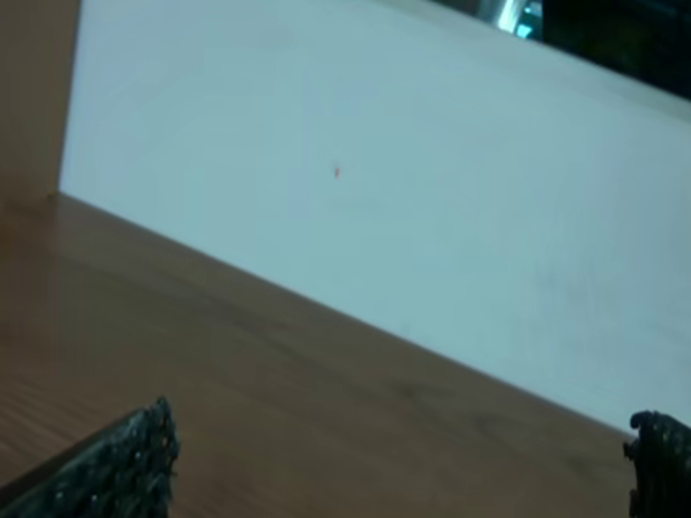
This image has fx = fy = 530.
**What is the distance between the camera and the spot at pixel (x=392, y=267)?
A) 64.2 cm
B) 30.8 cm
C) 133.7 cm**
A

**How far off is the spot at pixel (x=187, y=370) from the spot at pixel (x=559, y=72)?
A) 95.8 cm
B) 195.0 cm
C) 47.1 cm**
C

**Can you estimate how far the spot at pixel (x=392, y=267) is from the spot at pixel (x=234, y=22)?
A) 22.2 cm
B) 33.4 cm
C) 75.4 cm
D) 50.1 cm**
B

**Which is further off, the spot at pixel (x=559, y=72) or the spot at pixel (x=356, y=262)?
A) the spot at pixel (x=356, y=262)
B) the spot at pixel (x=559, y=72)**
A

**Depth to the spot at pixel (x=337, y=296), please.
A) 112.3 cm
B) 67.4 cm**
B

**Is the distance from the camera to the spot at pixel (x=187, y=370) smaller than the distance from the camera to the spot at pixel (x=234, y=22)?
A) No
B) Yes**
B

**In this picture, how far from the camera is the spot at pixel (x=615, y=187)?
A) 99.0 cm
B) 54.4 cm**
B

